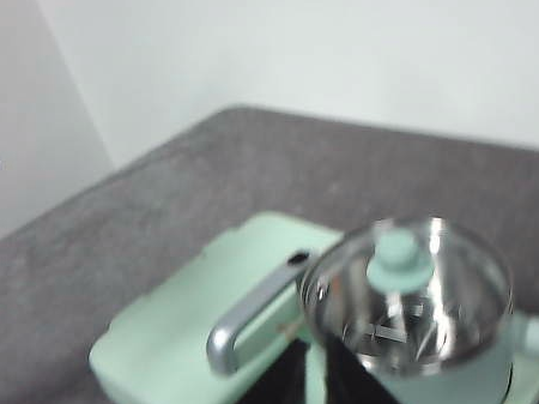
Input: Question for the scene: gripper goes 100 millimeters ahead in its facing direction — is the steel pot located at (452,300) still beyond it? Answer in JSON.
Output: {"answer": true}
Input: Does the steel pot sit on the left-hand side of the gripper in this picture? Answer in JSON.
Output: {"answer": false}
